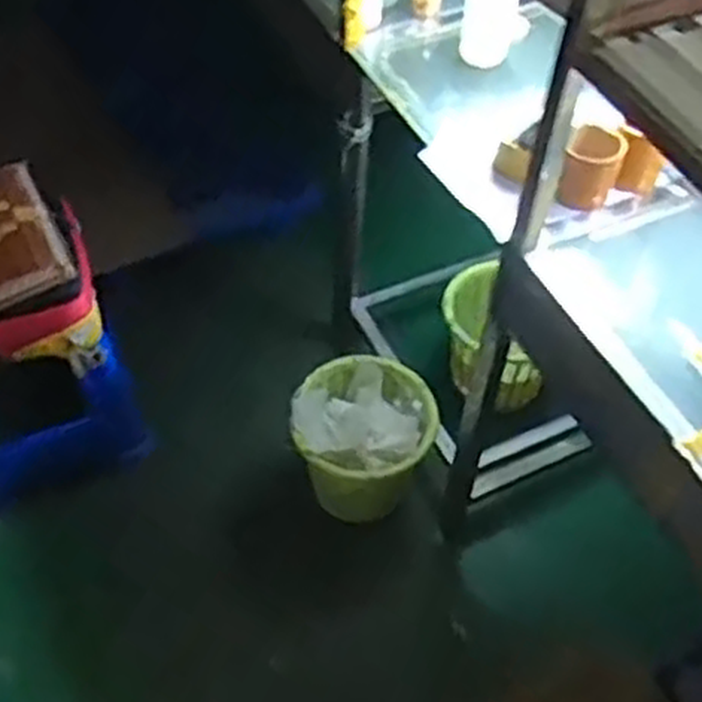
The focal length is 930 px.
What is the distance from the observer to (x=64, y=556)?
5.359ft

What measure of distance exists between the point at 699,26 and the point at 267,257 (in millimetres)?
1134

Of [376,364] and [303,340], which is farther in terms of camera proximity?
[303,340]

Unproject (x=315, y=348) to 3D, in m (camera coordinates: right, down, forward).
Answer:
(-0.078, -0.007, 2.049)

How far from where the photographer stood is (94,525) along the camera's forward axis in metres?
1.679

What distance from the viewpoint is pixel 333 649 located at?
1638mm

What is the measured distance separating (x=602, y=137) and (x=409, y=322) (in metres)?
0.755

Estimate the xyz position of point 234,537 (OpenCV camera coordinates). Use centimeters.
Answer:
(-21.0, 33.7, 171.7)

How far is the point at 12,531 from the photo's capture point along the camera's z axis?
1.610m

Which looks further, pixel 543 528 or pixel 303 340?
pixel 303 340

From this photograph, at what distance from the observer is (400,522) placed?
174.4cm

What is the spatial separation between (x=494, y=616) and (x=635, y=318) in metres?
0.588

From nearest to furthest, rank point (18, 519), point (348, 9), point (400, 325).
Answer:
point (348, 9), point (18, 519), point (400, 325)

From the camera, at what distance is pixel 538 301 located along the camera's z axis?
3.869 ft

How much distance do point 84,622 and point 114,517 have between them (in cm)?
19.7

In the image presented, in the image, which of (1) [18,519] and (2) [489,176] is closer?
(2) [489,176]

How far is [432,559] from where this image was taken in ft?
5.584

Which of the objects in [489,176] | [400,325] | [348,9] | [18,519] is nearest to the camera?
[489,176]

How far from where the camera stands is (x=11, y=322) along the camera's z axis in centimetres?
151.1

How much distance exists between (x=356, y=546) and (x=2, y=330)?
0.725 meters

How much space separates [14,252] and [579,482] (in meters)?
1.025

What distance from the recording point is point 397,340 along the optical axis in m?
1.924

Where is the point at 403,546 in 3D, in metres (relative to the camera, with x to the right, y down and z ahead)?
(0.096, 0.355, 1.718)
